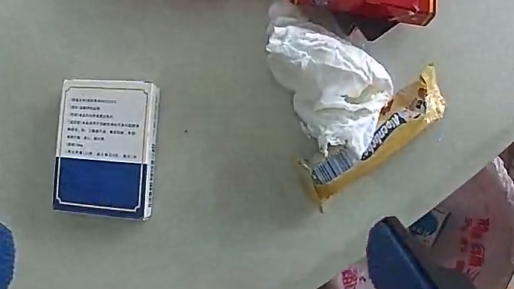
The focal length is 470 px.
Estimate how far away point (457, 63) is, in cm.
28.7
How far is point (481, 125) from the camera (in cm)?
27.9
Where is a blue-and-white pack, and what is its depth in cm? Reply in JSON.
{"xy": [105, 149], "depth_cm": 28.5}
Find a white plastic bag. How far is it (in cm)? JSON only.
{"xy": [478, 237], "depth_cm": 52.8}
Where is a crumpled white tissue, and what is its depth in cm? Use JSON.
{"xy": [329, 84], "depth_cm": 25.9}
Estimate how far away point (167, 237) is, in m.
0.292
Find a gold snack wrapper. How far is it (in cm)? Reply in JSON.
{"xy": [379, 138], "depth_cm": 25.9}
